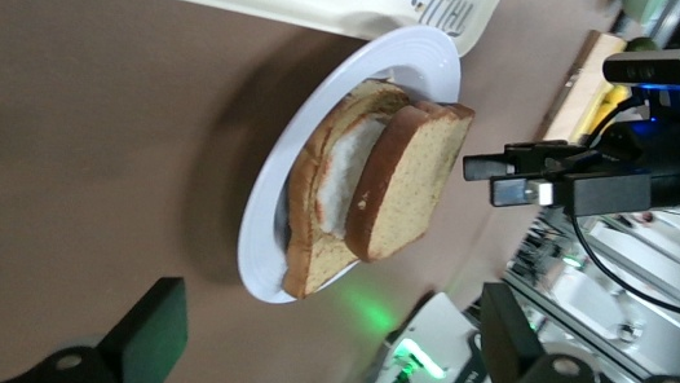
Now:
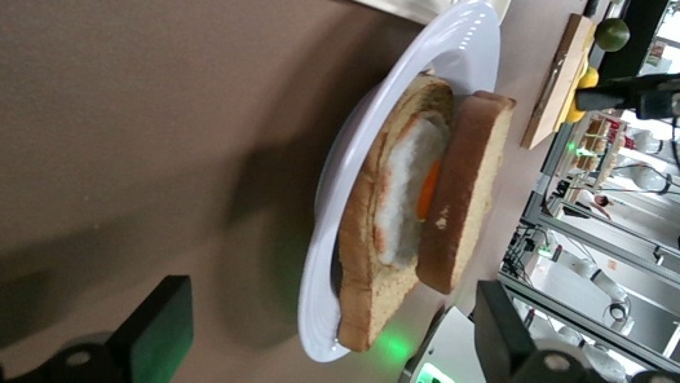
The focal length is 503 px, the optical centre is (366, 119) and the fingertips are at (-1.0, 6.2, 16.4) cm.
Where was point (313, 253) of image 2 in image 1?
[250, 211]
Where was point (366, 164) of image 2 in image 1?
[311, 150]
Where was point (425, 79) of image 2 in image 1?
[378, 86]
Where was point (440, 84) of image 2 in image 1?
[393, 91]
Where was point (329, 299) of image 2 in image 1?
[273, 252]
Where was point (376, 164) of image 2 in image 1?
[321, 151]
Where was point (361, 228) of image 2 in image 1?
[304, 200]
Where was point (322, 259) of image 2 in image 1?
[261, 217]
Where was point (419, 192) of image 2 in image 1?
[358, 178]
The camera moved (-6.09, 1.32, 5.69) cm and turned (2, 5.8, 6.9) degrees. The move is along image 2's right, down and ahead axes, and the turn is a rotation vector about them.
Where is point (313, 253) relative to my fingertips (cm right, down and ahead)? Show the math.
Same point in image 1: (250, 211)
Lens distortion: small
Corrected for the turn = (250, 211) rotated by (-2, -5.8, -6.9) degrees = (207, 249)
Parallax in x = 207 - 313 = -106 px
Pixels from centre = 207 - 366 = -159 px
Depth = (focal length * move right - pixels from centre * move ahead) / parallax = (503 * (-6.09) - (-159) * 5.69) / (-106) = (-3063.27 - (-904.71)) / (-106) = -2158.56 / (-106) = 20.4 cm
Right of the camera = (x - centre x) * depth / focal length = (313 - 366) * 20.4 / 503 = -2.1 cm
Down from the camera = (y - centre y) * depth / focal length = (253 - 119) * 20.4 / 503 = 5.4 cm
From the fingertips = (right, down, depth) - fingertips = (-2.1, 5.4, 20.4) - (-1.0, 6.2, 16.4) = (-1.1, -0.8, 4.0) cm
Would the fingertips close on that exact spot? no
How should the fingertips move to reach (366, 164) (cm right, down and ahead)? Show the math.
Same point in image 1: (311, 150)
Lens distortion: small
Corrected for the turn = (311, 150) rotated by (-2, -5.8, -6.9) degrees = (264, 178)
Parallax in x = 264 - 366 = -102 px
Pixels from centre = 264 - 366 = -102 px
Depth = (focal length * move right - pixels from centre * move ahead) / parallax = (503 * (-6.09) - (-102) * 5.69) / (-102) = (-3063.27 - (-580.38)) / (-102) = -2482.89 / (-102) = 24.3 cm
Right of the camera = (x - centre x) * depth / focal length = (366 - 366) * 24.3 / 503 = 0.0 cm
Down from the camera = (y - centre y) * depth / focal length = (164 - 119) * 24.3 / 503 = 2.2 cm
From the fingertips = (right, down, depth) - fingertips = (0.0, 2.2, 24.3) - (-1.0, 6.2, 16.4) = (1.0, -4.0, 7.9) cm
Would the fingertips close on that exact spot? no
